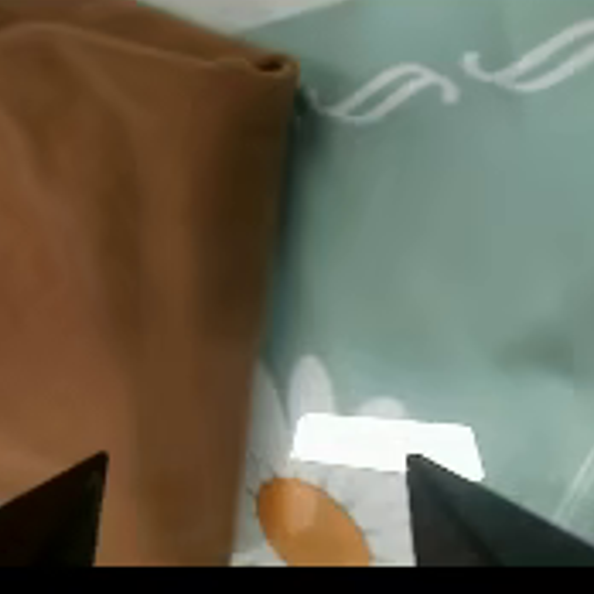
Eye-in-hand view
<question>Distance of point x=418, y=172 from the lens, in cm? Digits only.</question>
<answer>17.1</answer>
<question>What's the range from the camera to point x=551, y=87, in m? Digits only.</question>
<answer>0.149</answer>
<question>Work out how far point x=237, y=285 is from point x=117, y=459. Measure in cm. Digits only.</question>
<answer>9.2</answer>
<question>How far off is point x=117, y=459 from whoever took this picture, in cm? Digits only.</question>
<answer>26.3</answer>
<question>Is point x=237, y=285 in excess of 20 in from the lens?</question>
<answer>no</answer>
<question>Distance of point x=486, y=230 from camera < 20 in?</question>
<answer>yes</answer>
